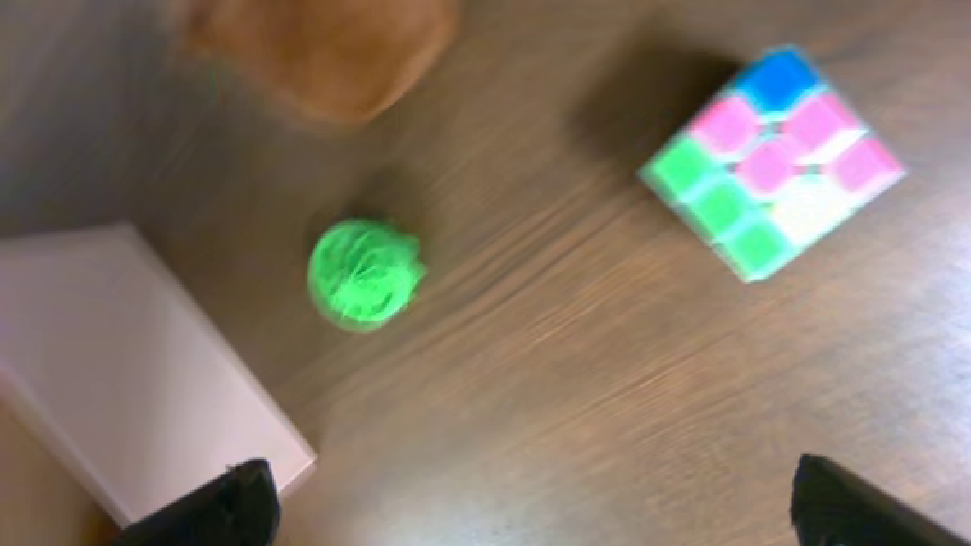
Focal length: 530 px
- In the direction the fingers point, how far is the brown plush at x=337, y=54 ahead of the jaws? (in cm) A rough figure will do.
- approx. 15cm
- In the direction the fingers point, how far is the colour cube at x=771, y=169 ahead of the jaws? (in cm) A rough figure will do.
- approx. 10cm
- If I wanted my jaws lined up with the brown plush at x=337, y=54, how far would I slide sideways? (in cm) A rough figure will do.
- left 7cm
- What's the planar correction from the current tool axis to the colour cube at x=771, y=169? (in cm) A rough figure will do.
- right 8cm and up 4cm
